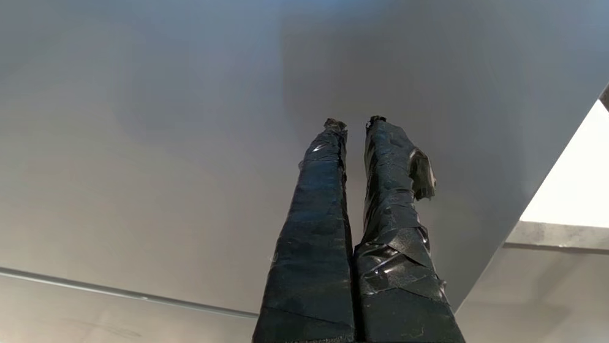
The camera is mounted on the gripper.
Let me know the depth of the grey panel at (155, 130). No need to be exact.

Its depth is about 209 millimeters.

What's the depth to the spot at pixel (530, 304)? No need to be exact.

Somewhere near 525 millimeters.

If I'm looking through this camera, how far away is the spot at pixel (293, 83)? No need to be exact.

That's 177 millimeters.

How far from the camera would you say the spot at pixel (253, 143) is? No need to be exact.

About 207 millimeters from the camera.

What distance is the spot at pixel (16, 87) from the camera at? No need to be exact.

The spot at pixel (16, 87) sits about 201 millimeters away.

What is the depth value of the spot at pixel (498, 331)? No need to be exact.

About 595 millimeters from the camera.

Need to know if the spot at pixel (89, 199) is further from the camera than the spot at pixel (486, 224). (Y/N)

Y

